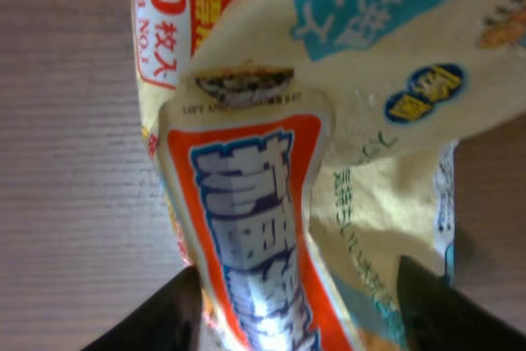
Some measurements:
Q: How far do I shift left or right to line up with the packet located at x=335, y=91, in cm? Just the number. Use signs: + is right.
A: +1.0
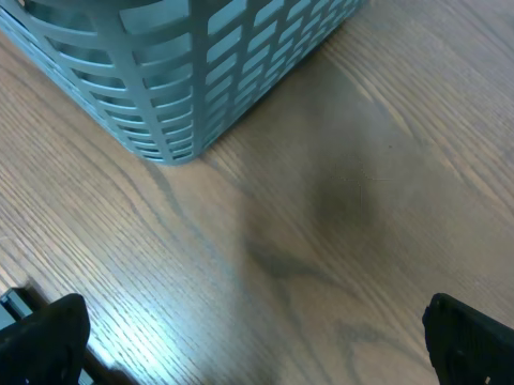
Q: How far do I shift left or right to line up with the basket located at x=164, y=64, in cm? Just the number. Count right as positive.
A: -4.1
